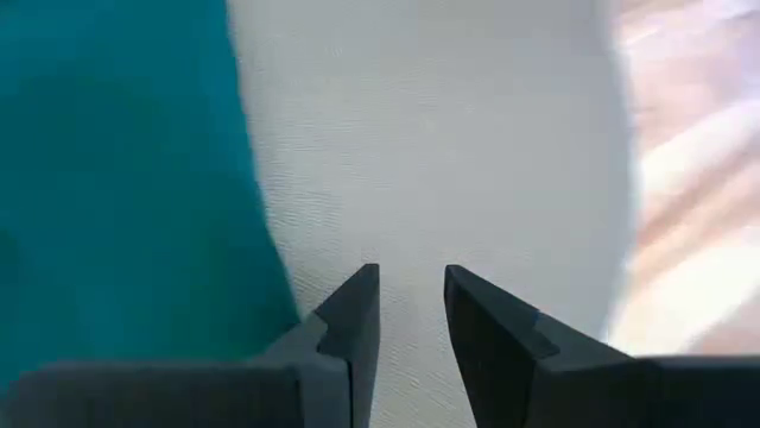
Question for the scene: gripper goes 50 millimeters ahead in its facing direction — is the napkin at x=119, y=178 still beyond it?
No
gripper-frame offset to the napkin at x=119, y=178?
Left by 96 millimeters, up by 25 millimeters, forward by 23 millimeters
